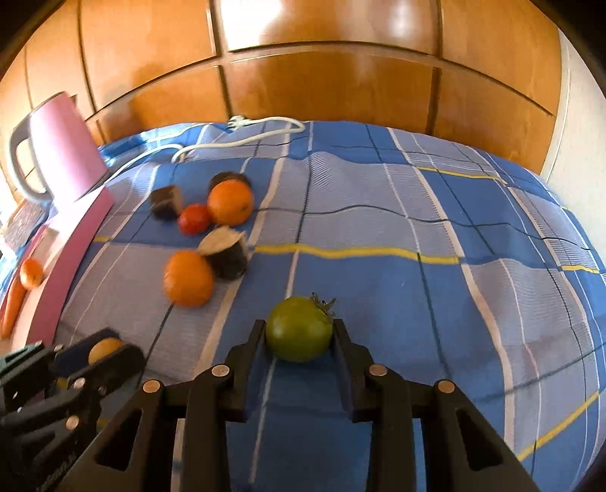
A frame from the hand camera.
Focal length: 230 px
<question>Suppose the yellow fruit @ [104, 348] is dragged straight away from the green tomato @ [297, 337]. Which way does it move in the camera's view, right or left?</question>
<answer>left</answer>
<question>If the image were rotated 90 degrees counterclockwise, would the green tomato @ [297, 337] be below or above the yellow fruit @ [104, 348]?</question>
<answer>above</answer>
